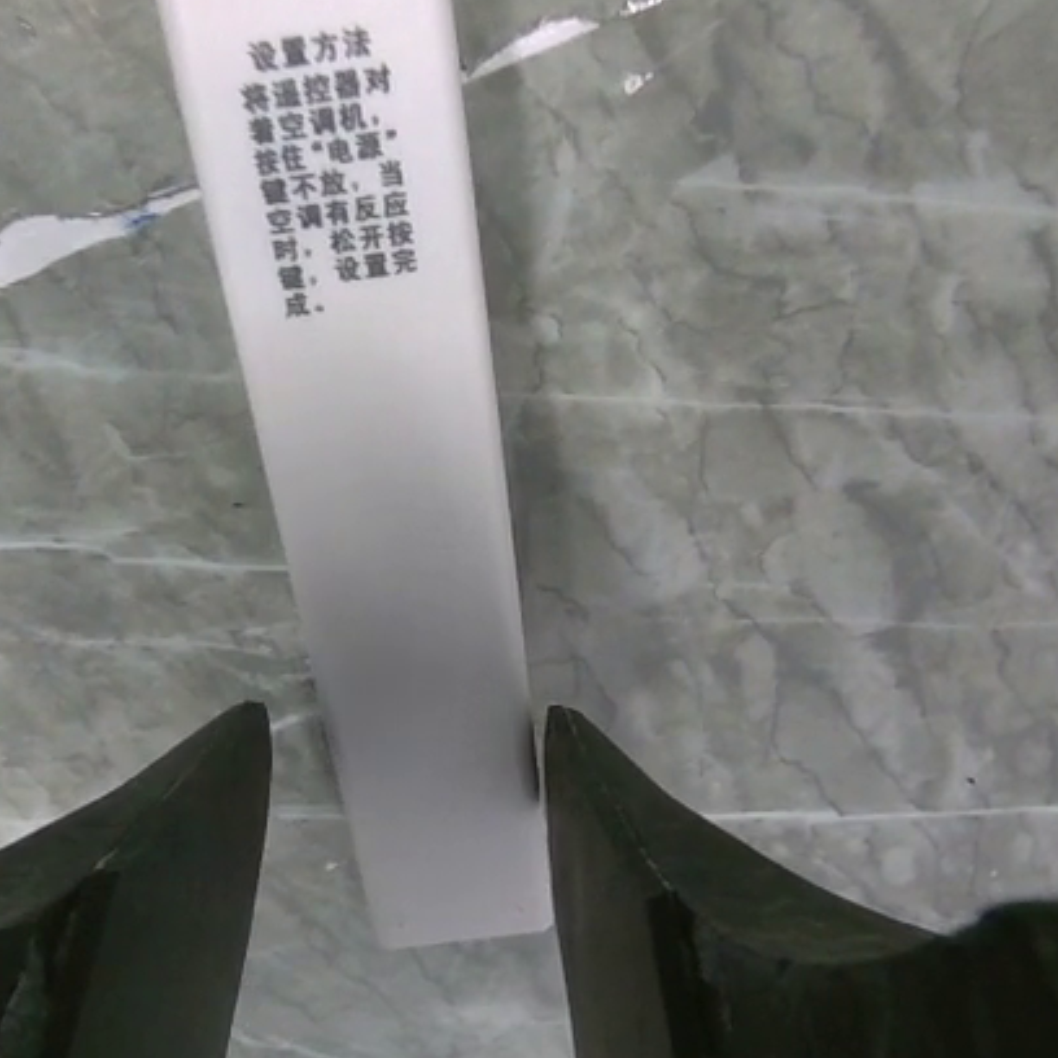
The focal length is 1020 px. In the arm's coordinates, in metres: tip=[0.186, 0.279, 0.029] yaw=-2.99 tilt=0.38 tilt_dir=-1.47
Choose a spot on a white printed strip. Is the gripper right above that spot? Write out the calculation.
White printed strip: pixel (322, 94)
Going straight down, the gripper lands at: (400, 732)
Offset right in the picture ≈ -0.005 m
Offset up in the picture ≈ 0.084 m
Picture right, in the arm's axes = (cos(yaw), sin(yaw)) = (cos(-2.99), sin(-2.99)) = (-0.989, -0.151)
Picture up, in the arm's axes = (-sin(yaw), cos(yaw)) = (0.151, -0.989)
Move = offset right × picture right + offset up × picture up = -0.005 × (-0.989, -0.151) + 0.084 × (0.151, -0.989) = (0.018, -0.082) m
Target = tip + move = (0.186, 0.279) + (0.018, -0.082) = (0.204, 0.197) m
Length of the move = √(0.018² + (-0.082)²) = 0.084 m
Lined up (within 0.02 m)? 0.084 ≥ 0.02, so no
